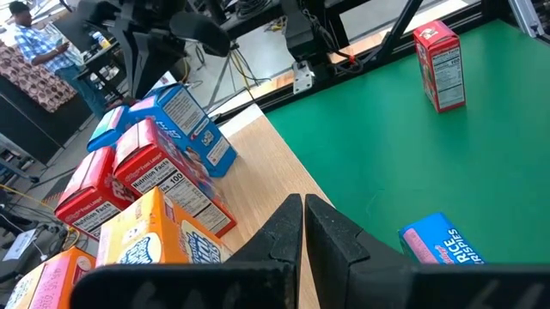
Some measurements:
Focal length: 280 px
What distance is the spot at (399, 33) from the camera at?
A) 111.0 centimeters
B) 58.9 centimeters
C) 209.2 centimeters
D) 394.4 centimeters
B
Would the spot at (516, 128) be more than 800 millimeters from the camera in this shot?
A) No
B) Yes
A
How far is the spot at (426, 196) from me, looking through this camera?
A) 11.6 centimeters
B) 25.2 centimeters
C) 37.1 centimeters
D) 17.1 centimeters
C
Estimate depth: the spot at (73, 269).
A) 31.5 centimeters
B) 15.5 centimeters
B
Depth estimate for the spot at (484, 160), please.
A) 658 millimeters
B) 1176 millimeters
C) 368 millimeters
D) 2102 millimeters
C
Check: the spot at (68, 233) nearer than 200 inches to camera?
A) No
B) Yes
B
